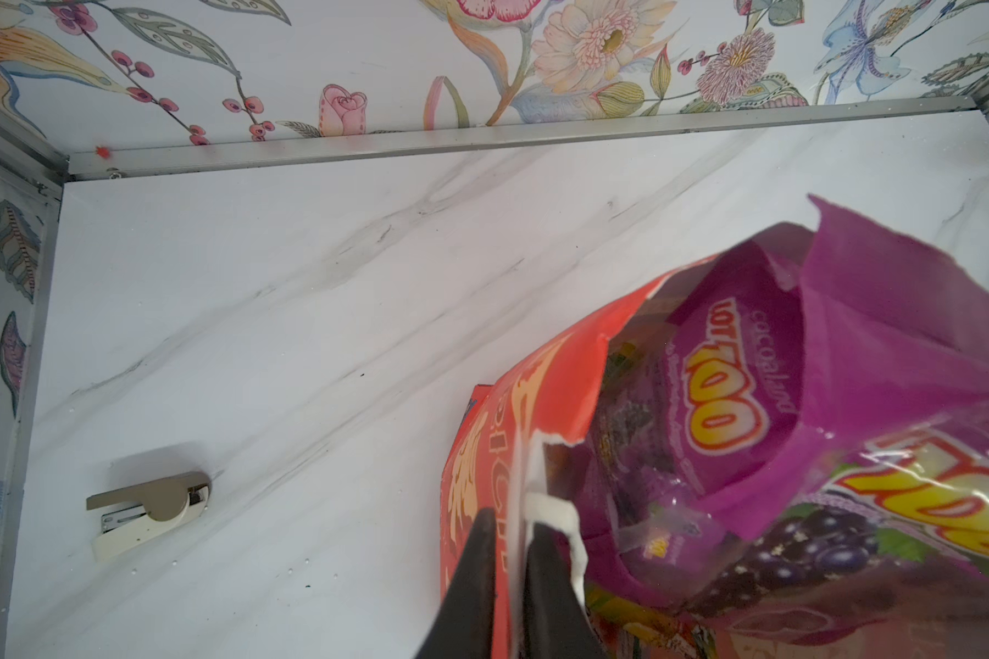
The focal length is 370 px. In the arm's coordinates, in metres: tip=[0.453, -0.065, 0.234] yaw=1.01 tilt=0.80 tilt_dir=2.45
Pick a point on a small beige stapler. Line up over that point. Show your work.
Small beige stapler: pixel (171, 500)
Where the gripper would land: (509, 530)
Gap right in the image ≈ -0.206 m
Gap up in the image ≈ -0.009 m (measured in the arm's xy plane; from this camera angle, the point appears above the landing spot)
Image right, in the arm's axes = (cos(yaw), sin(yaw)) = (cos(1.01), sin(1.01)) = (0.532, 0.847)
Image up, in the arm's axes = (-sin(yaw), cos(yaw)) = (-0.847, 0.532)
Move = gap right × image right + gap up × image up = -0.206 × (0.532, 0.847) + (-0.009) × (-0.847, 0.532) = (-0.102, -0.179) m
Target = tip + move = (0.453, -0.065) + (-0.102, -0.179) = (0.351, -0.244) m
Distance to move = √((-0.102)² + (-0.179)²) = 0.206 m
Already lined up (within 0.02 m)? 0.206 ≥ 0.02, so no
